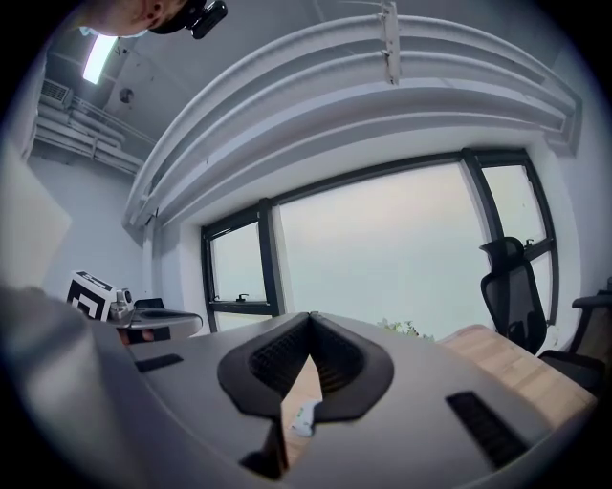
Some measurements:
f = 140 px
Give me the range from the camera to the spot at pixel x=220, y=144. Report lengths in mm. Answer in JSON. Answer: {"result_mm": 705}
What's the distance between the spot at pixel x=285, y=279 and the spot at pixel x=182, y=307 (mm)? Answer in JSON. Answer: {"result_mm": 1130}
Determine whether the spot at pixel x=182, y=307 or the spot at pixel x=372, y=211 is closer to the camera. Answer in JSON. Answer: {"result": "spot at pixel x=372, y=211"}
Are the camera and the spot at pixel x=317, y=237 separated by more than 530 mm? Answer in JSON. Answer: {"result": true}
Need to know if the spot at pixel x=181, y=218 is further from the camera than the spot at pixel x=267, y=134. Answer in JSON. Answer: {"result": true}
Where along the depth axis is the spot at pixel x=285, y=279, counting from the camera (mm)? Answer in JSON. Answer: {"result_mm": 1111}
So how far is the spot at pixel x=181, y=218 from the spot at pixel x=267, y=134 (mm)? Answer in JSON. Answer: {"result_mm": 1268}
